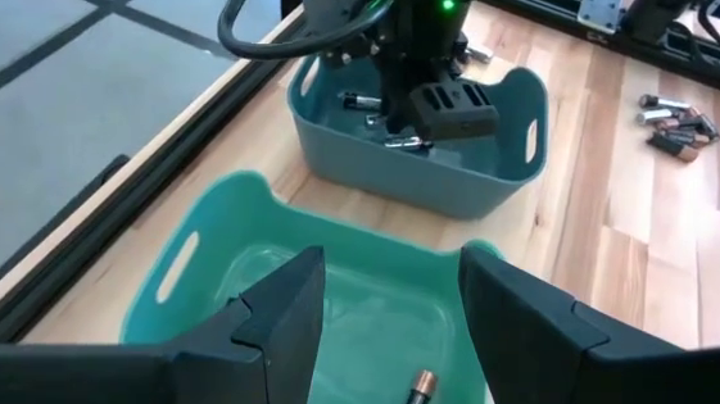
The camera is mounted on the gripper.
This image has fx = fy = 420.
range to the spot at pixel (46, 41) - 163 centimeters
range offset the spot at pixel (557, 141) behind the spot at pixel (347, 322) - 13 centimeters
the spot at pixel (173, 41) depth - 171 centimeters
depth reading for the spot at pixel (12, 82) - 150 centimeters
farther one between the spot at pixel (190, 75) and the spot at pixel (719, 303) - The spot at pixel (190, 75)
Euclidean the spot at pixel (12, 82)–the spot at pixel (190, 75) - 63 centimeters
